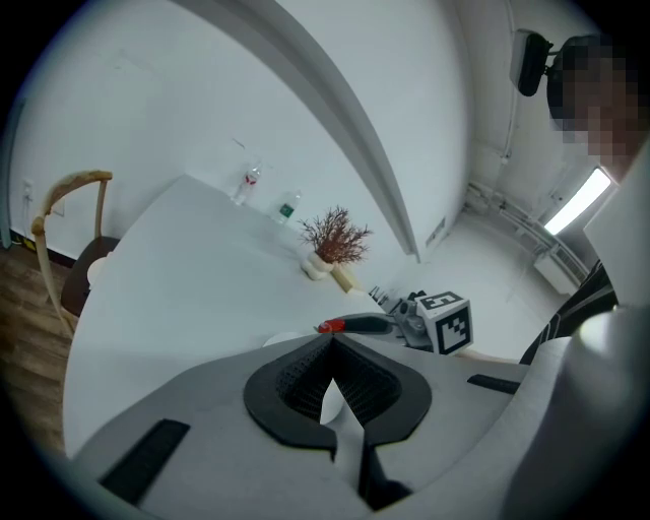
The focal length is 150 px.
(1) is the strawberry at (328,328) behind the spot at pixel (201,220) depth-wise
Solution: no
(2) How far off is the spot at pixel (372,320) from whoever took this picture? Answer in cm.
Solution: It's about 23.2 cm away.
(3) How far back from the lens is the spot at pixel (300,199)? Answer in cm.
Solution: Looks like 86.2 cm.
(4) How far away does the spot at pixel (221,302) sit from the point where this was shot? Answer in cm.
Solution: 21.4 cm.
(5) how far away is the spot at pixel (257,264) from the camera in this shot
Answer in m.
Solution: The depth is 0.377 m.
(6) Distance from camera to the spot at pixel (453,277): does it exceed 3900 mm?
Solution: no
